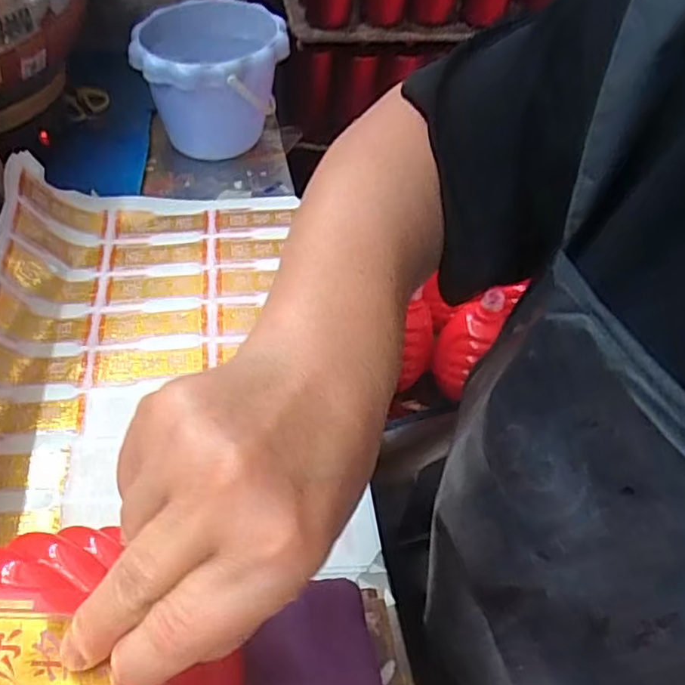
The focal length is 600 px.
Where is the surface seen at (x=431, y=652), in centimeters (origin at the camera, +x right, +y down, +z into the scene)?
(4.3, 15.6, 30.2)

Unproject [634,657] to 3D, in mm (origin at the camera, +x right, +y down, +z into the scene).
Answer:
(95, 106, 213)

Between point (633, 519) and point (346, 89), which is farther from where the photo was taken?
point (346, 89)

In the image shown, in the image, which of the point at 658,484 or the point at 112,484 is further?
the point at 112,484

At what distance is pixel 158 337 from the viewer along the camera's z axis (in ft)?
1.597

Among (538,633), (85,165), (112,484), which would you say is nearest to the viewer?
(538,633)

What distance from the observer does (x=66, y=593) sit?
20.7 centimetres

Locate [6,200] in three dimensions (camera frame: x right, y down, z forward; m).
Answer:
(-0.289, -0.122, 0.488)

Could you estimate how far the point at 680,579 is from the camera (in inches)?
8.17

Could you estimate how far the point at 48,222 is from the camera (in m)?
0.534

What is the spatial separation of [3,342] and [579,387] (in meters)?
0.410

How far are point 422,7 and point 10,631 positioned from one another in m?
1.342

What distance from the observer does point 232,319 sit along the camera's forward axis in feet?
1.675

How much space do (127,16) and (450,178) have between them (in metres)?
0.687

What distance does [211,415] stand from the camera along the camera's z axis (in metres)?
0.173

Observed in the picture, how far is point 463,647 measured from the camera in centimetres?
27.5

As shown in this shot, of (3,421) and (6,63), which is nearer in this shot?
(3,421)

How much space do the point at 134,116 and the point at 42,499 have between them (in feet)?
1.826

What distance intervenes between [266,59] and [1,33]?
244mm

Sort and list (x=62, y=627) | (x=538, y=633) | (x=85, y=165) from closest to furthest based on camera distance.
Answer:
(x=62, y=627) < (x=538, y=633) < (x=85, y=165)

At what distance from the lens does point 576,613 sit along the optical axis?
231 millimetres

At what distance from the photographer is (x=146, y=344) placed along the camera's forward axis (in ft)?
1.576

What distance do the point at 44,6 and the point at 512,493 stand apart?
0.525 metres
